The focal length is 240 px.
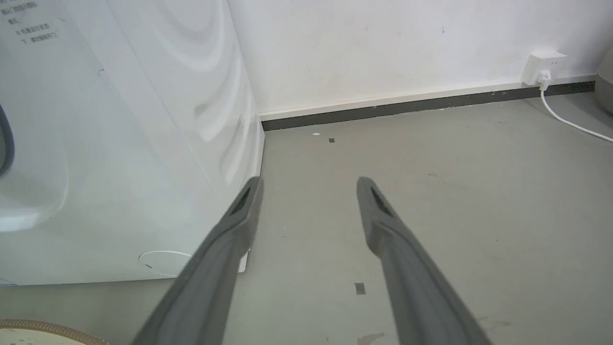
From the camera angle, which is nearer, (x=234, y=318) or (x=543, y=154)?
(x=234, y=318)

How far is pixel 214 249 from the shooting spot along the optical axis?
74mm

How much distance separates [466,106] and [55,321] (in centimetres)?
121.5

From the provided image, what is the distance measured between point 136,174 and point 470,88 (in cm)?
89.4

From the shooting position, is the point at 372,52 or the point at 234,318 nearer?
the point at 234,318

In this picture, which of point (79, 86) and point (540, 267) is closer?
point (79, 86)

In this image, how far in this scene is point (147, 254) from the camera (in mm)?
384

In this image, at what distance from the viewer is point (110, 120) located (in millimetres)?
210

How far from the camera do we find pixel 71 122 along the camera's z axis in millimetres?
209

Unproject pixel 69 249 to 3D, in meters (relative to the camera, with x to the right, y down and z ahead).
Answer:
(-0.385, 0.129, 0.369)

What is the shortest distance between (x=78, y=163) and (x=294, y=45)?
1.855 feet

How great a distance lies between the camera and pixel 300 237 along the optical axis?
20.54 inches

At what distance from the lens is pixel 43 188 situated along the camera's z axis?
292mm

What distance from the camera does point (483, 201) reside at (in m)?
0.522

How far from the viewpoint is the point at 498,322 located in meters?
0.362

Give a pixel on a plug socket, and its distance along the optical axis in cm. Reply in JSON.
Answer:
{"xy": [543, 67], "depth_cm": 66.5}

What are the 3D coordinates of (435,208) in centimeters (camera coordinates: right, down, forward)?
(29.6, 8.4, 52.9)

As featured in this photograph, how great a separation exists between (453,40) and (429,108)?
203mm
